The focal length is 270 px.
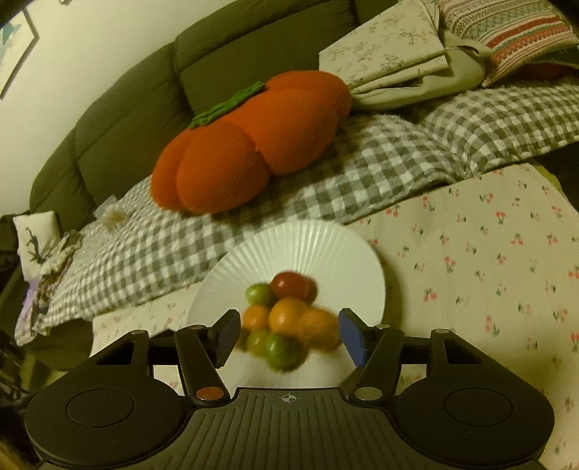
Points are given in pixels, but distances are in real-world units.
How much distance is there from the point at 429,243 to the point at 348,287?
0.10 meters

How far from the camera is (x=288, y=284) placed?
10.43 inches

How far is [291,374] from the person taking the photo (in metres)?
0.22

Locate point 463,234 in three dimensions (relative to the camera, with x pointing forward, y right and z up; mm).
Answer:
(247, 184, 17)

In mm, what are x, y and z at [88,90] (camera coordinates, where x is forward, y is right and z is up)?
(781, -895, 705)

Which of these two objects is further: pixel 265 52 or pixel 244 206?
pixel 265 52

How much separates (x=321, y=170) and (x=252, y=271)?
0.16m

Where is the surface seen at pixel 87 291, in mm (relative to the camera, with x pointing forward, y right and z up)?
(457, -440, -89)

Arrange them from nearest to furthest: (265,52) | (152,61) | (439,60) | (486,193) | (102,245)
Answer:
(486,193), (439,60), (102,245), (265,52), (152,61)

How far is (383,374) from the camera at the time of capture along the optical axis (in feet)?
0.21

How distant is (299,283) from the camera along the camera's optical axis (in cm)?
26.6

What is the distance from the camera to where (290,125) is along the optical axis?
301 millimetres

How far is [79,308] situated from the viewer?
0.47 meters

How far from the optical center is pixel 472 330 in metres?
0.18

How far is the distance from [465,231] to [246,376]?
0.27 meters

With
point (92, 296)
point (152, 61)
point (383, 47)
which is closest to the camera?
point (383, 47)

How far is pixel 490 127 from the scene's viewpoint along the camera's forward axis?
27.3 cm

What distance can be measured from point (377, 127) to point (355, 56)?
212 millimetres

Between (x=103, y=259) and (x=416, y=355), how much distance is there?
0.59 m

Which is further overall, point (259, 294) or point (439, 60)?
point (439, 60)

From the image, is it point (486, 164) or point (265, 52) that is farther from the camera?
point (265, 52)

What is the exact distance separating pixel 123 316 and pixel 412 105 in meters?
0.68

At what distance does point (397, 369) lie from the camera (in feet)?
0.22
